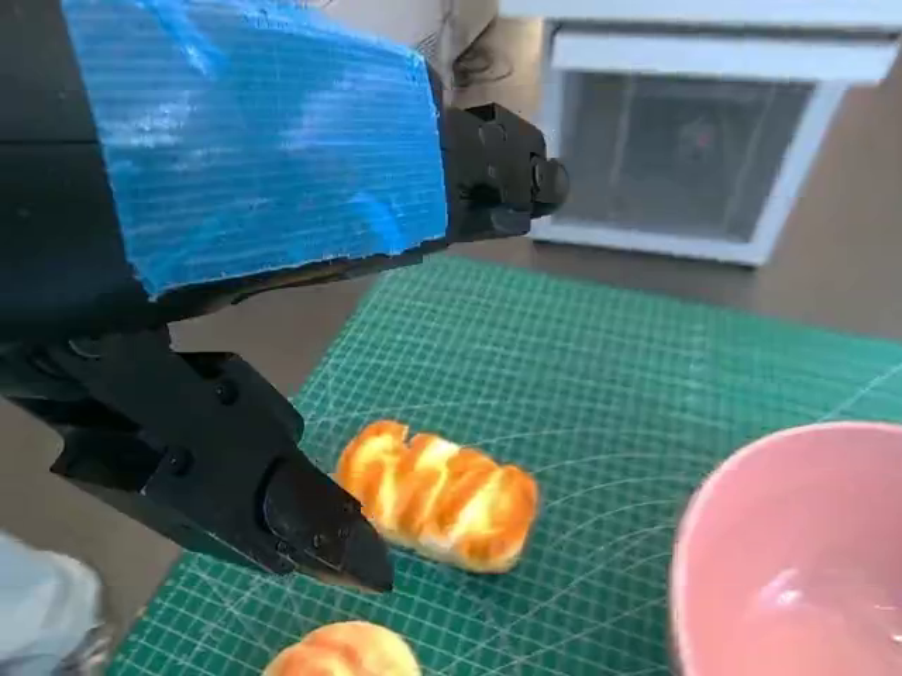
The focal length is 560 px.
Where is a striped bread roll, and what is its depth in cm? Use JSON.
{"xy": [437, 496], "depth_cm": 29.1}
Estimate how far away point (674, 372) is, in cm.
39.4
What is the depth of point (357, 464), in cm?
30.4
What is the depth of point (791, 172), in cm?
129.9
